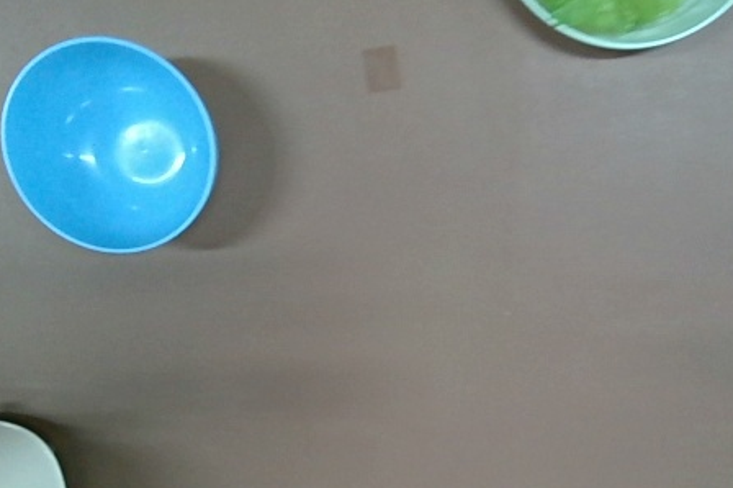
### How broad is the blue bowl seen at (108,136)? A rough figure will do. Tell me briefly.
0.14m or so.

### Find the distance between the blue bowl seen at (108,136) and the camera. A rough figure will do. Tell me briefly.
Approximately 0.45m.

